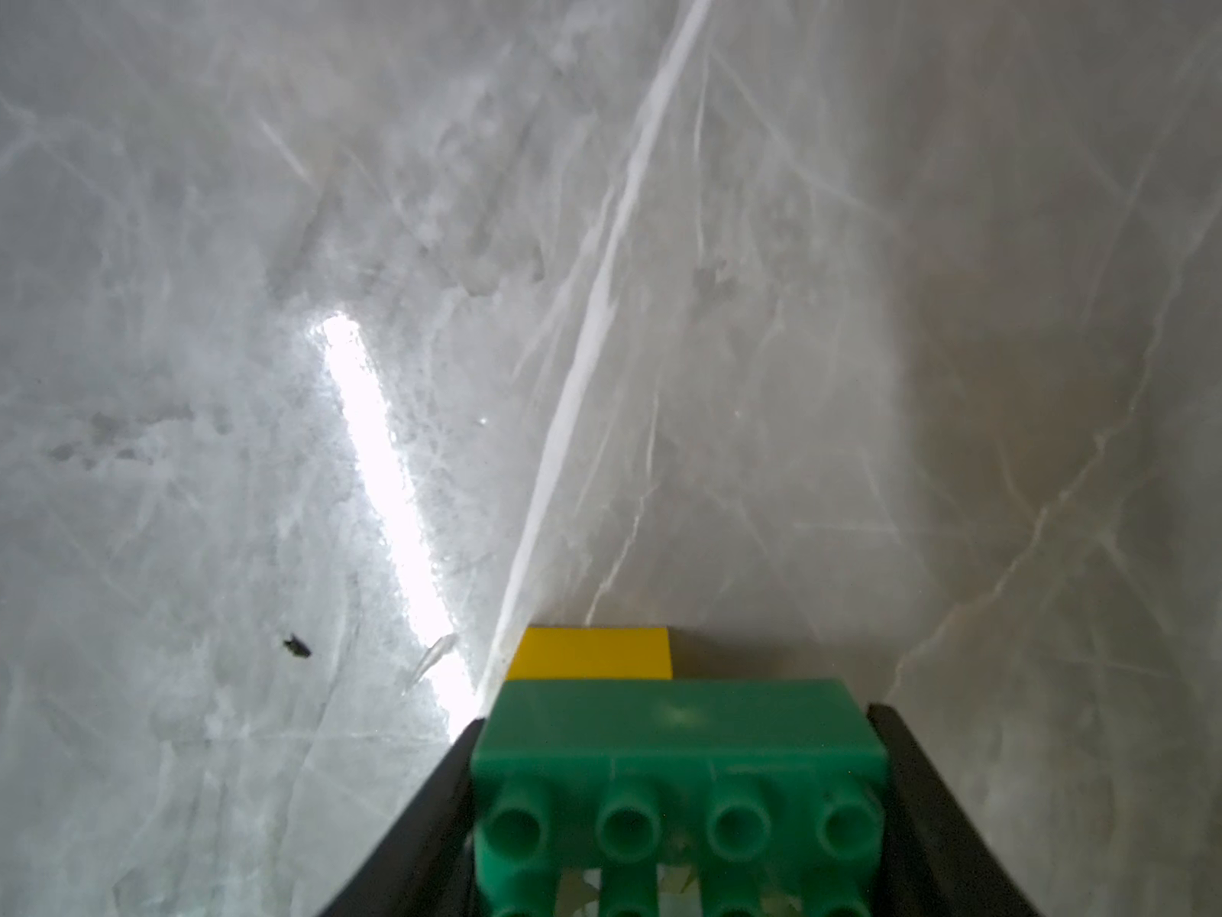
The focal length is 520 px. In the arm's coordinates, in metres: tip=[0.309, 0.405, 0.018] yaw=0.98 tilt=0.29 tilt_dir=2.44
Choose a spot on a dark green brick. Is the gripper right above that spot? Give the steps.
Dark green brick: pixel (679, 766)
Spot straight below the gripper: (647, 750)
Offset right in the picture ≈ 0.004 m
Offset up in the picture ≈ 0.014 m (measured parallel to the ground, though from here the point appears below the landing spot)
Picture right, in the arm's axes = (cos(yaw), sin(yaw)) = (cos(0.98), sin(0.98)) = (0.557, 0.830)
Picture up, in the arm's axes = (-sin(yaw), cos(yaw)) = (-0.830, 0.557)
Move = offset right × picture right + offset up × picture up = 0.004 × (0.557, 0.830) + 0.014 × (-0.830, 0.557) = (-0.009, 0.011) m
Target = tip + move = (0.309, 0.405) + (-0.009, 0.011) = (0.300, 0.416) m
Distance to move = √((-0.009)² + 0.011²) = 0.014 m
Lined up (within 0.02 m)? 0.014 < 0.02, so yes
